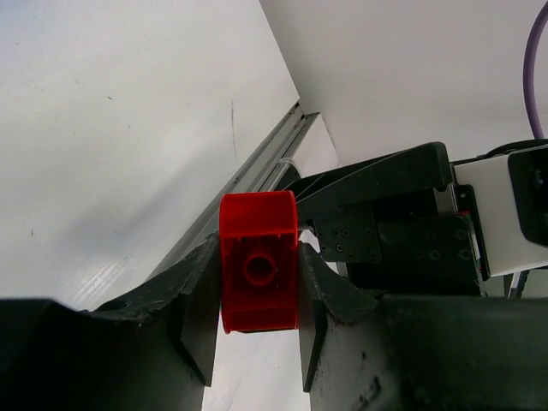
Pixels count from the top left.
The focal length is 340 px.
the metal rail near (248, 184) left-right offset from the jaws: left 3.7 cm
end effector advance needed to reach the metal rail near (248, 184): 29.1 cm
